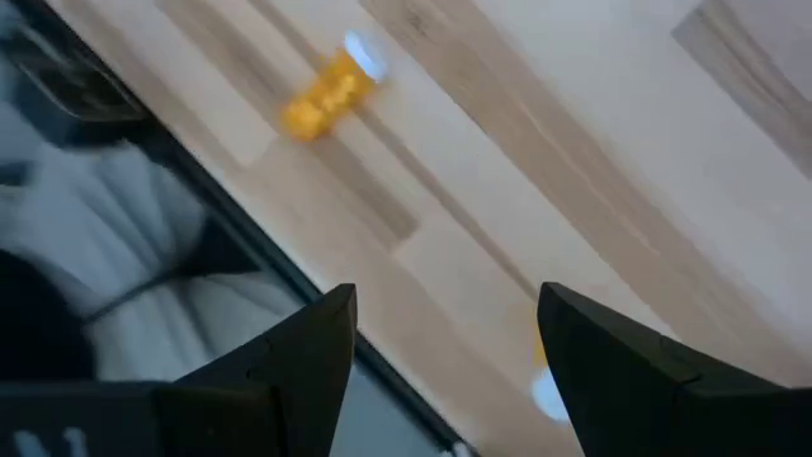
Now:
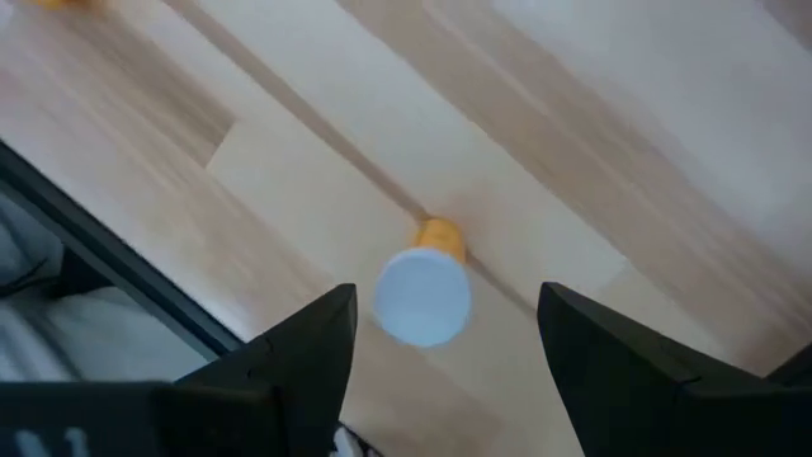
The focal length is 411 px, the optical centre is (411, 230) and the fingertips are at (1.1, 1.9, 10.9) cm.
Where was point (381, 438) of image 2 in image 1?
[488, 451]
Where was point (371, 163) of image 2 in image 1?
[514, 265]
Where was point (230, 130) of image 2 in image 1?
[413, 230]
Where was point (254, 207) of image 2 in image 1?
[423, 284]
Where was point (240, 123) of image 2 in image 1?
[421, 227]
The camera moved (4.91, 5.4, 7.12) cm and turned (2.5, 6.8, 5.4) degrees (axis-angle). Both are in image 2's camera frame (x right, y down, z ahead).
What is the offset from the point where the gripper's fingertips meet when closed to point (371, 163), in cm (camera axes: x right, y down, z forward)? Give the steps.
Same point in image 1: (514, 265)
Lens distortion: small
With the camera's turn undone = (514, 265) rotated by (-2.5, -6.8, -5.4) degrees = (467, 275)
Parallax in y = 275 - 163 = 112 px
Pixels from centre = 275 - 230 = 45 px
Depth = (focal length * move down - pixels from centre * move ahead) / parallax = (411 * 5.4 - 45 * 7.12) / 112 = (2219.4 - 320.4) / 112 = 1899 / 112 = 17.0 cm
Right of the camera = (x - centre x) * depth / focal length = (371 - 411) * 17.0 / 411 = -1.7 cm
Down from the camera = (y - centre y) * depth / focal length = (163 - 230) * 17.0 / 411 = -2.8 cm
Offset = (right, down, depth) - fingertips = (-1.7, -2.8, 17.0) - (1.1, 1.9, 10.9) = (-2.8, -4.7, 6.1) cm
If I closed now, would that point be between the fingertips? no
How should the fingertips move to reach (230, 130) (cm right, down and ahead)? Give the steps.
Same point in image 1: (413, 230)
Lens distortion: small
With the camera's turn undone = (413, 230) rotated by (-2.5, -6.8, -5.4) degrees = (365, 250)
Parallax in x = 365 - 230 = 135 px
Pixels from centre = 365 - 411 = -46 px
Depth = (focal length * move right - pixels from centre * move ahead) / parallax = (411 * 4.91 - (-46) * 7.12) / 135 = (2018.01 - (-327.52)) / 135 = 2345.53 / 135 = 17.4 cm
Right of the camera = (x - centre x) * depth / focal length = (230 - 411) * 17.4 / 411 = -7.7 cm
Down from the camera = (y - centre y) * depth / focal length = (130 - 230) * 17.4 / 411 = -4.2 cm
Offset = (right, down, depth) - fingertips = (-7.7, -4.2, 17.4) - (1.1, 1.9, 10.9) = (-8.8, -6.1, 6.5) cm
If I closed now, would that point be between the fingertips? no
